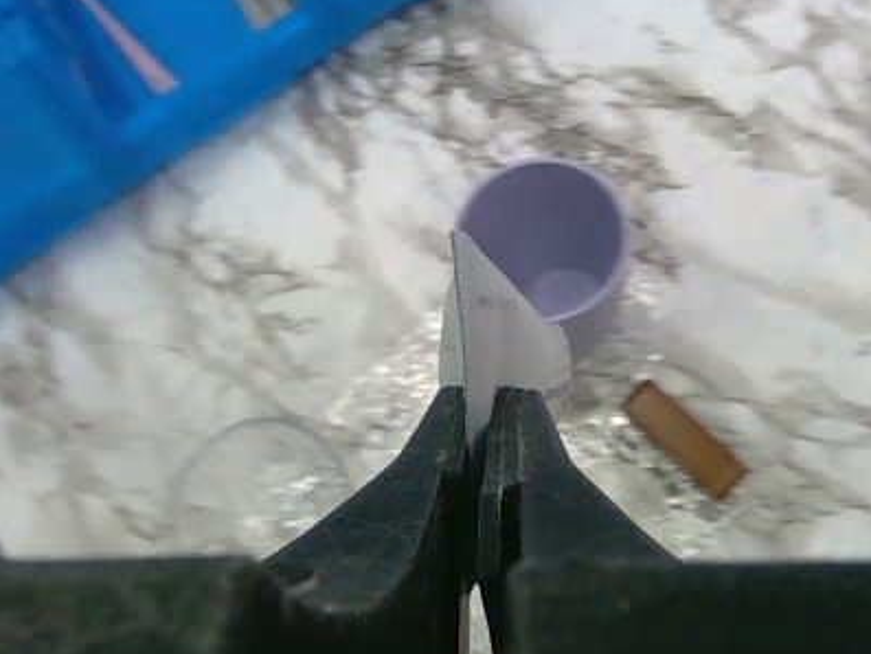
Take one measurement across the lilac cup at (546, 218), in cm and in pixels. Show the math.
Physical span: about 8.0 cm
Endpoints: (503, 170), (619, 301)
Span in the image = sqrt((619 - 503)^2 + (301 - 170)^2) = 175 px
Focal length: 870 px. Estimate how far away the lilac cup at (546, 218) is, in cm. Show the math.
Depth = focal length * physical span / span in the image = 870 * 8.0 / 175 = 39.8 cm
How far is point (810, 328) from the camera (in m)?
0.45
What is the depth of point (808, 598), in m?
0.03
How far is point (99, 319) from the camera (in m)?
0.52
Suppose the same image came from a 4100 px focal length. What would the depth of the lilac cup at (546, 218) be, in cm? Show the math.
Depth = focal length * physical span / span in the image = 4100 * 8.0 / 175 = 187.4 cm
